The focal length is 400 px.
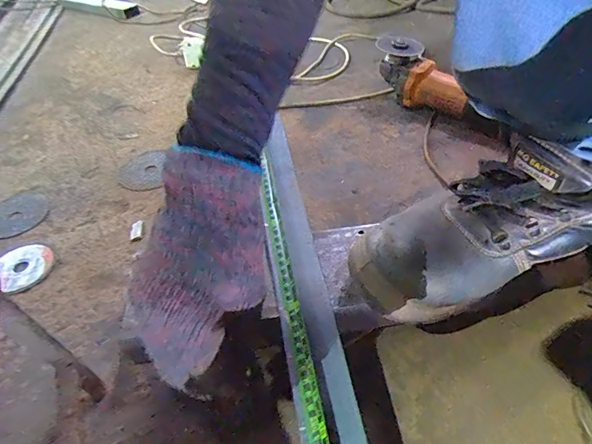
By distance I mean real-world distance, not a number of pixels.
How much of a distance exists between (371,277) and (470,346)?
150 millimetres

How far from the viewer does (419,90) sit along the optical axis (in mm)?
652

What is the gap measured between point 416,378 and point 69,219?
474 mm

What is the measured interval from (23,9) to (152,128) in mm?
786

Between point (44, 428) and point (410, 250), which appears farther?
point (44, 428)

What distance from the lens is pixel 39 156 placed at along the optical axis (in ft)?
2.186

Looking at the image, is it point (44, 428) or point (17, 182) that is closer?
point (44, 428)

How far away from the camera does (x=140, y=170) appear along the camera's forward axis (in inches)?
24.34

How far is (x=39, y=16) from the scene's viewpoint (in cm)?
113.0

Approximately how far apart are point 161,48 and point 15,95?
0.984 ft

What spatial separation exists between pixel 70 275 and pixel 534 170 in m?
0.489

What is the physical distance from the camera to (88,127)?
2.358 ft

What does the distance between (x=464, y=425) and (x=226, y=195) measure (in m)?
0.272

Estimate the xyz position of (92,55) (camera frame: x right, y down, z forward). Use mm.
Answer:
(-456, -380, 952)

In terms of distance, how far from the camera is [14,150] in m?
0.683

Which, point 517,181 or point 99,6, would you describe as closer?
point 517,181

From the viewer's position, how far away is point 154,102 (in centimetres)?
78.1

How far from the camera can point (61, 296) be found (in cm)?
46.2

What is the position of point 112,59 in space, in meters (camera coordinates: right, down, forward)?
(-0.408, -0.368, 0.941)

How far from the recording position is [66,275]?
48.2 centimetres

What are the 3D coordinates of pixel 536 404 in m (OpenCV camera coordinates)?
(0.209, 0.158, 0.324)

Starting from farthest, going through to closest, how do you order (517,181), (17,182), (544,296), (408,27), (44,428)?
(408,27)
(17,182)
(544,296)
(44,428)
(517,181)

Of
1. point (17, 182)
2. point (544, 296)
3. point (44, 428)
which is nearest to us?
point (44, 428)
